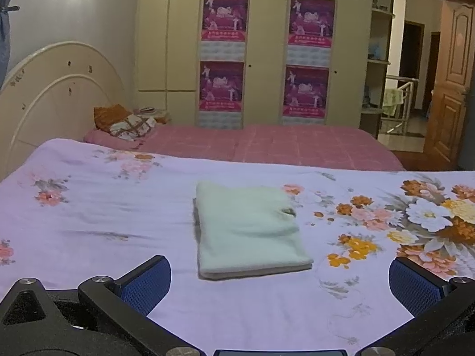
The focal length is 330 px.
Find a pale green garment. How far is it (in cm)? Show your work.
Location: (252, 230)
Edge pixels: (200, 230), (297, 225)
Size in the image = sqrt((297 - 200)^2 + (230 - 225)^2) = 97 px
Physical size ≈ 17.3 cm
Depth = focal length * physical size / size in the image = 330 * 17.3 / 97 = 58.9 cm
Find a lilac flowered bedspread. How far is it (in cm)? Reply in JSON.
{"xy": [428, 214], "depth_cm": 74.0}
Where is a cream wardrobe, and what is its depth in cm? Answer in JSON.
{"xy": [263, 5], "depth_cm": 255.5}
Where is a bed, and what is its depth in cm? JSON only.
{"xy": [103, 219], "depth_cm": 60.2}
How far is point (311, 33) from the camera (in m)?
2.69
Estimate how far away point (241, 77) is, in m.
2.80
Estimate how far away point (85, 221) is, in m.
0.58
